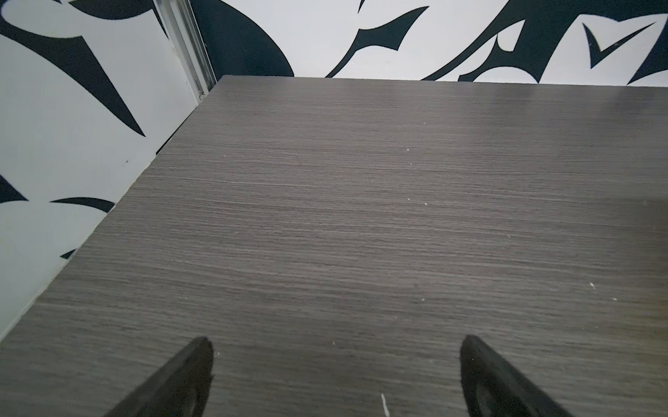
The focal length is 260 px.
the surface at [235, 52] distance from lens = 415 mm
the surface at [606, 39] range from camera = 360 mm
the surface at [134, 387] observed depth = 144 mm
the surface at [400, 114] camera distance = 352 mm
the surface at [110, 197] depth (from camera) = 291 mm
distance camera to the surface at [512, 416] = 70 mm
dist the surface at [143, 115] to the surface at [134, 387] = 314 mm
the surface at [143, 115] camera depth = 332 mm
